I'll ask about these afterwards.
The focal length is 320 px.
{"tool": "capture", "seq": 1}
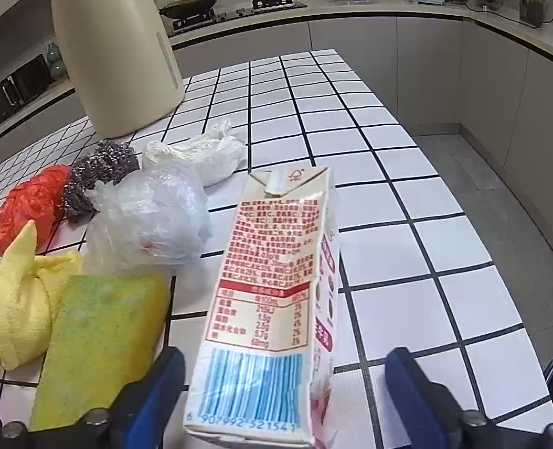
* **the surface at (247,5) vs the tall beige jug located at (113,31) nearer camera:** The tall beige jug located at (113,31)
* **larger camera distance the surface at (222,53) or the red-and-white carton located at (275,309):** The surface at (222,53)
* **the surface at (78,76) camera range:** 290 mm
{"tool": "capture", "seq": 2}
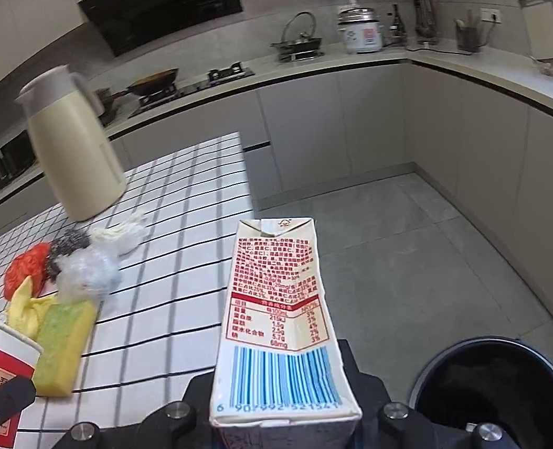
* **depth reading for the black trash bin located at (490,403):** 387 mm
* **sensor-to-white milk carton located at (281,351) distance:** 86 mm
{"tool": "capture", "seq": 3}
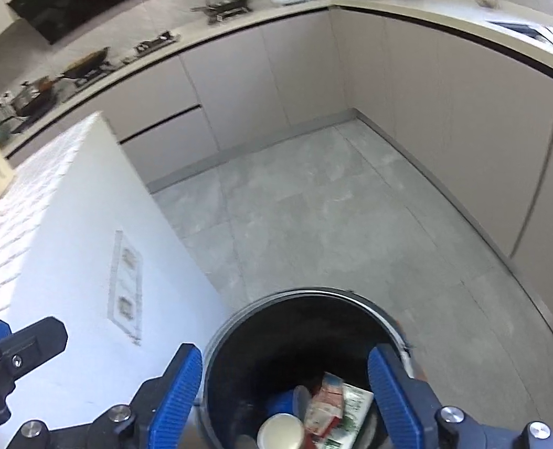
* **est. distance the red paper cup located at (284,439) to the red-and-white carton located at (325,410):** 92 mm
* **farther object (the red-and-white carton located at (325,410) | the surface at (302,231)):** The surface at (302,231)
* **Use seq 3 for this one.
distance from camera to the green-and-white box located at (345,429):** 413 mm
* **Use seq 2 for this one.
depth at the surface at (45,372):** 205 mm
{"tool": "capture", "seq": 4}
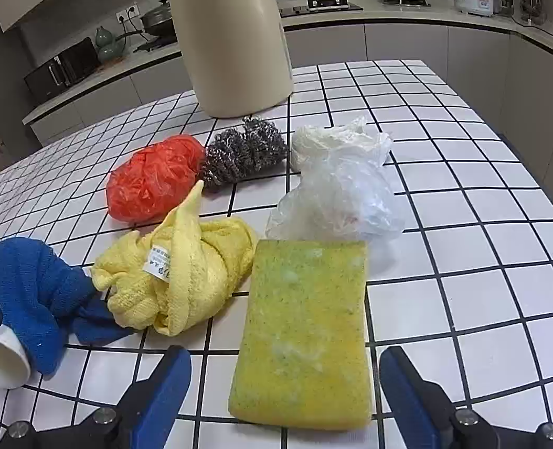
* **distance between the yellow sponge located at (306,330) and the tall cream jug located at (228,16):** 324 mm
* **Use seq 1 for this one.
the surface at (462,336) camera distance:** 119 mm
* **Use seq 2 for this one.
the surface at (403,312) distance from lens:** 1195 mm
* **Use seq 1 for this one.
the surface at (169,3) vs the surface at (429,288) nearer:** The surface at (429,288)
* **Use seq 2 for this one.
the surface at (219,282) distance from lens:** 281 mm
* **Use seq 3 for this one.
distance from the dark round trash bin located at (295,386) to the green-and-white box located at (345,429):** 110 mm
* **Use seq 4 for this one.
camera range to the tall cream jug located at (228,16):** 294 mm
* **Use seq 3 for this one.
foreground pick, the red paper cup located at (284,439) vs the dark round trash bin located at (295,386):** The red paper cup
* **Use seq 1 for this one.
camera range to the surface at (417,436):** 72 mm
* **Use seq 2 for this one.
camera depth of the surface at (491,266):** 1241 mm
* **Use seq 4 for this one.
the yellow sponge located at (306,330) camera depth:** 142 mm
